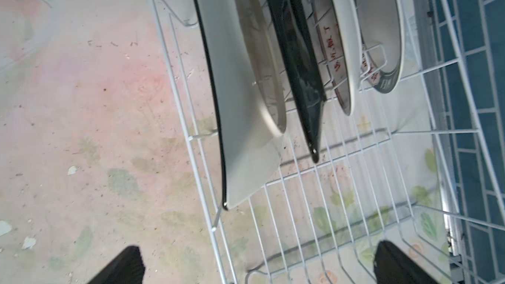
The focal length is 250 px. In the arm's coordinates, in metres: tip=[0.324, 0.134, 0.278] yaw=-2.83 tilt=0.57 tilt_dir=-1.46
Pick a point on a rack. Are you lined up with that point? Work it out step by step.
Rack: at (304, 259)
Going straight down, the gripper lands at: (228, 169)
Offset right in the image ≈ 0.113 m
Offset up in the image ≈ -0.123 m
Image right, in the arm's axes = (cos(yaw), sin(yaw)) = (cos(-2.83), sin(-2.83)) = (-0.952, -0.307)
Image up, in the arm's axes = (-sin(yaw), cos(yaw)) = (0.307, -0.952)
Move = offset right × image right + offset up × image up = 0.113 × (-0.952, -0.307) + (-0.123) × (0.307, -0.952) = (-0.145, 0.082) m
Goal = tip + move = (0.324, 0.134) + (-0.145, 0.082) = (0.179, 0.216) m
Distance to move = √((-0.145)² + 0.082²) = 0.167 m
Lined up (within 0.02 m)? 0.167 ≥ 0.02, so no
